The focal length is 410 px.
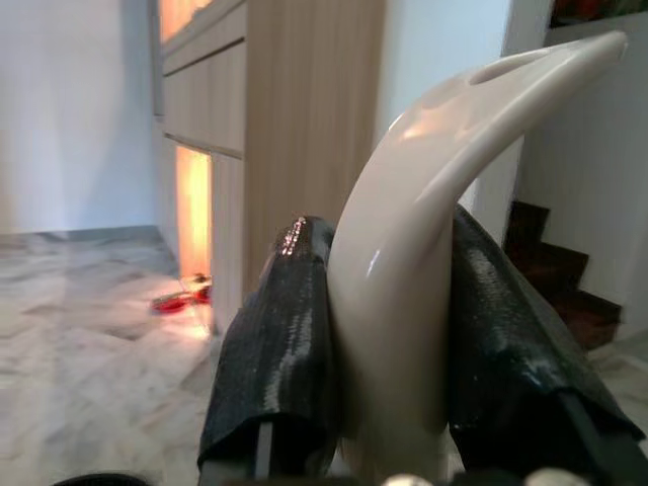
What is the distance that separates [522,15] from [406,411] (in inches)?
44.80

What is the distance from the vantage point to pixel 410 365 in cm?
6.1

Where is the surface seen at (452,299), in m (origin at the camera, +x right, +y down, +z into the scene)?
(0.020, 0.010, 0.063)

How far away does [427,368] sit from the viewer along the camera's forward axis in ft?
0.20

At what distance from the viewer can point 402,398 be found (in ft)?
0.20

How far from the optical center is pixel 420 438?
6.4cm

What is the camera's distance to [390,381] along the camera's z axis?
0.06m

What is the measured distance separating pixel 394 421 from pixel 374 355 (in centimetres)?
1.2

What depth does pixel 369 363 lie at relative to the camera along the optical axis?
0.06 m

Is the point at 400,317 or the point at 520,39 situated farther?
the point at 520,39

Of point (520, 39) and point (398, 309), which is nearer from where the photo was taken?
point (398, 309)

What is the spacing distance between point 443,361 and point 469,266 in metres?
0.01

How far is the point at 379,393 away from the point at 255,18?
1.15m

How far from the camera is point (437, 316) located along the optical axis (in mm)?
61

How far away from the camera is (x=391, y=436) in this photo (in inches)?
2.52

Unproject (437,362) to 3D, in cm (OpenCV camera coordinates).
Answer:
(1.8, 1.9, 6.3)

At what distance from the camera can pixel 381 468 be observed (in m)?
0.07

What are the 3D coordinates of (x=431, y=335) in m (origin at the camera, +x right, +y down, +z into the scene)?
(0.016, 0.015, 0.061)

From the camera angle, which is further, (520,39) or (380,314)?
(520,39)
